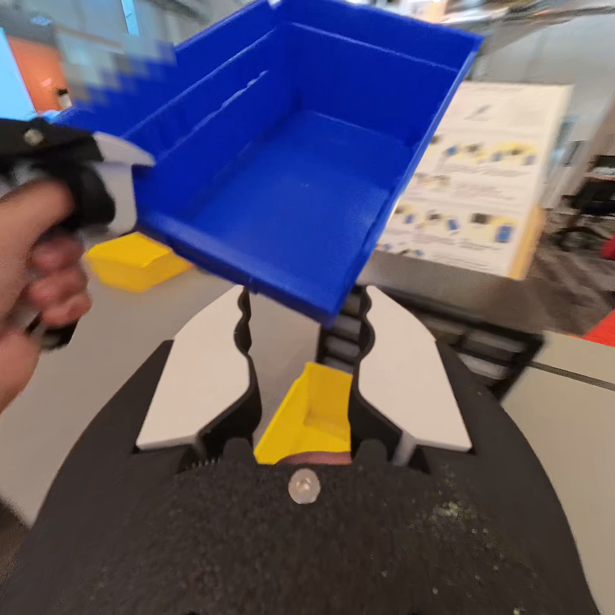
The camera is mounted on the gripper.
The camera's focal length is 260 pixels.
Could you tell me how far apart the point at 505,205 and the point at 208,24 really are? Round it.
666 cm
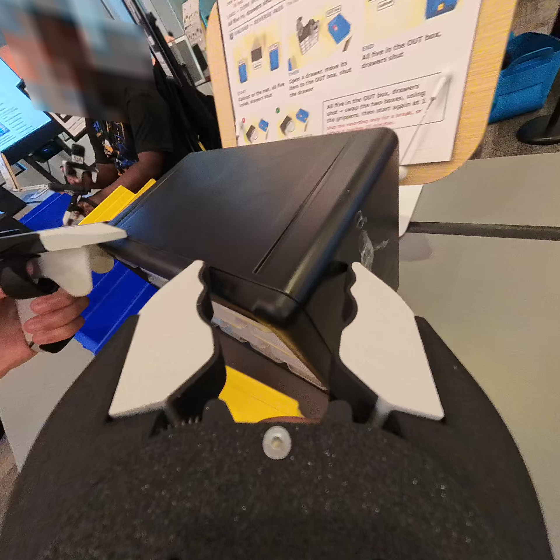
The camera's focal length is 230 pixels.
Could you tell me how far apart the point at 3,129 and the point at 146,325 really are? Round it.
406 cm
